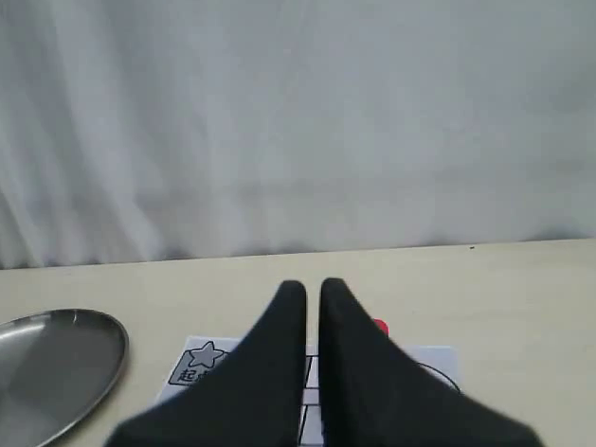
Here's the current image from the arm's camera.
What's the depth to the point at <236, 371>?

About 7.4 cm

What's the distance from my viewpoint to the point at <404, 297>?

About 59.0 cm

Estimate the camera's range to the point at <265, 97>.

About 63.0 cm

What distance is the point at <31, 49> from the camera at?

About 62.8 cm

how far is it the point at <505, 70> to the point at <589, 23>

About 10.4 cm

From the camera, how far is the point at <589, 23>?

About 55.3 cm

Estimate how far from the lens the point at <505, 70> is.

About 58.7 cm

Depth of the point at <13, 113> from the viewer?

About 67.5 cm

